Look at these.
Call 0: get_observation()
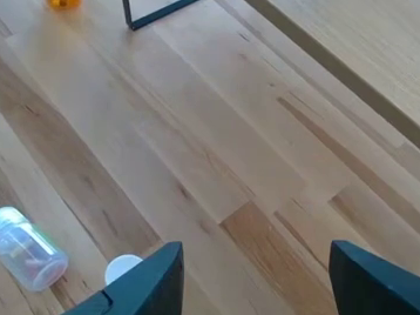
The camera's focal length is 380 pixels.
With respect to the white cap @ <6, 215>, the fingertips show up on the right side of the frame.
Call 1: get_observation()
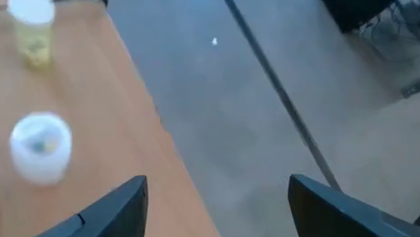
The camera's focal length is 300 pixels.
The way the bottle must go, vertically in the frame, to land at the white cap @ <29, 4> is up.
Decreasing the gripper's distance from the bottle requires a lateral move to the left.
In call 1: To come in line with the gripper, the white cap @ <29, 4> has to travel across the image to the right.
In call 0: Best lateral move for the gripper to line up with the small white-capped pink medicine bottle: left.
